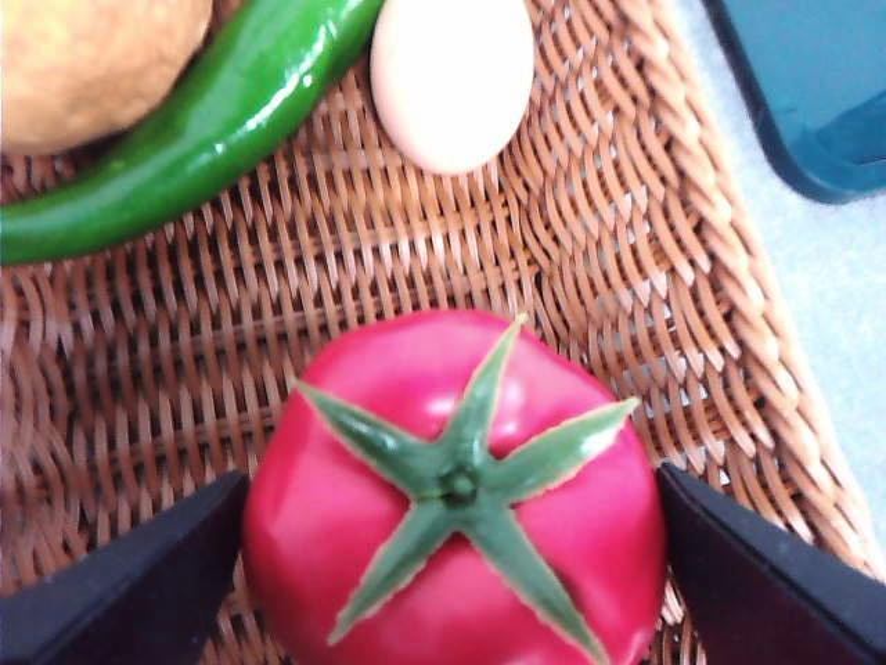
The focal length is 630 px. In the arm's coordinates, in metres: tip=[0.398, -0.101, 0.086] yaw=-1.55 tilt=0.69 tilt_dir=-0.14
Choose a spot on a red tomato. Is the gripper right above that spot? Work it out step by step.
Red tomato: at (457, 514)
Going straight down, the gripper lands at: (458, 484)
Error right in the picture ≈ -0.004 m
Error up in the picture ≈ -0.006 m
Picture right, in the arm's axes = (cos(yaw), sin(yaw)) = (cos(-1.55), sin(-1.55)) = (0.021, -1.000)
Picture up, in the arm's axes = (-sin(yaw), cos(yaw)) = (1.000, 0.021)
Move = error right · picture right + error up · picture up = -0.004 · (0.021, -1.000) + (-0.006) · (1.000, 0.021) = (-0.006, 0.004) m
New position = tip + move = (0.398, -0.101) + (-0.006, 0.004) = (0.392, -0.097) m
Length of the move = √((-0.006)² + 0.004²) = 0.007 m
Lined up (within 0.02 m)? 0.007 < 0.02, so yes
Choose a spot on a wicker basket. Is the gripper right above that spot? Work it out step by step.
Wicker basket: at (595, 250)
Going straight down, the gripper lands at: (458, 484)
Error right in the picture ≈ 0.040 m
Error up in the picture ≈ 0.064 m
Picture right, in the arm's axes = (cos(yaw), sin(yaw)) = (cos(-1.55), sin(-1.55)) = (0.021, -1.000)
Picture up, in the arm's axes = (-sin(yaw), cos(yaw)) = (1.000, 0.021)
Move = error right · picture right + error up · picture up = 0.040 · (0.021, -1.000) + 0.064 · (1.000, 0.021) = (0.065, -0.039) m
New position = tip + move = (0.398, -0.101) + (0.065, -0.039) = (0.463, -0.140) m
Length of the move = √(0.065² + (-0.039)²) = 0.076 m
Lined up (within 0.02 m)? 0.076 ≥ 0.02, so no
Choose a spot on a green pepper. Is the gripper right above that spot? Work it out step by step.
Green pepper: at (195, 132)
Going straight down, the gripper lands at: (458, 484)
Error right in the picture ≈ -0.063 m
Error up in the picture ≈ 0.087 m
Picture right, in the arm's axes = (cos(yaw), sin(yaw)) = (cos(-1.55), sin(-1.55)) = (0.021, -1.000)
Picture up, in the arm's axes = (-sin(yaw), cos(yaw)) = (1.000, 0.021)
Move = error right · picture right + error up · picture up = -0.063 · (0.021, -1.000) + 0.087 · (1.000, 0.021) = (0.086, 0.065) m
New position = tip + move = (0.398, -0.101) + (0.086, 0.065) = (0.484, -0.036) m
Length of the move = √(0.086² + 0.065²) = 0.108 m
Lined up (within 0.02 m)? 0.108 ≥ 0.02, so no
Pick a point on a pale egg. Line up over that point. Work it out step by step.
Pale egg: at (450, 76)
Going straight down, the gripper lands at: (458, 484)
Error right in the picture ≈ 0.000 m
Error up in the picture ≈ 0.102 m
Picture right, in the arm's axes = (cos(yaw), sin(yaw)) = (cos(-1.55), sin(-1.55)) = (0.021, -1.000)
Picture up, in the arm's axes = (-sin(yaw), cos(yaw)) = (1.000, 0.021)
Move = error right · picture right + error up · picture up = 0.000 · (0.021, -1.000) + 0.102 · (1.000, 0.021) = (0.102, 0.002) m
New position = tip + move = (0.398, -0.101) + (0.102, 0.002) = (0.500, -0.099) m
Length of the move = √(0.102² + 0.002²) = 0.102 m
Lined up to begin with (within 0.02 m)? 0.102 ≥ 0.02, so no
